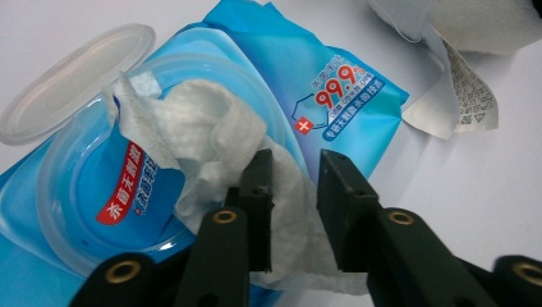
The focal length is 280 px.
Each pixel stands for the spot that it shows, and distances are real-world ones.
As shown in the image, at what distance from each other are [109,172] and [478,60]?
24.4cm

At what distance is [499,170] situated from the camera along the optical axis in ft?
0.56

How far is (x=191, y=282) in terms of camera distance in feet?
0.17

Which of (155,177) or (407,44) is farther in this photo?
(407,44)

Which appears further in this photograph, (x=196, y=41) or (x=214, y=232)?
(x=196, y=41)

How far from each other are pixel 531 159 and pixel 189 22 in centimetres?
26.0

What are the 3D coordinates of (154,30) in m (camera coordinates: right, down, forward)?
(-0.095, -0.100, 0.224)

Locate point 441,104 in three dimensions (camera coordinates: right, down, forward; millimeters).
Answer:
(117, -34, 189)

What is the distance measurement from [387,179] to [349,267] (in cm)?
10.7

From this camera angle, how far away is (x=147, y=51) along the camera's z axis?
216 mm

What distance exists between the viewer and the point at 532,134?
0.585 ft

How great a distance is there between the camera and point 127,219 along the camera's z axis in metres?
0.11

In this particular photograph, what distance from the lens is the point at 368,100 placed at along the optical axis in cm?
12.4

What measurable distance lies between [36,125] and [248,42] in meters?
0.18

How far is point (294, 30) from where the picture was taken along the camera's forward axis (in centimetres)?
13.3

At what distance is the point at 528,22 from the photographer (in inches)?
6.06

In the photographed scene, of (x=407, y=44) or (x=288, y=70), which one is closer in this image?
(x=288, y=70)
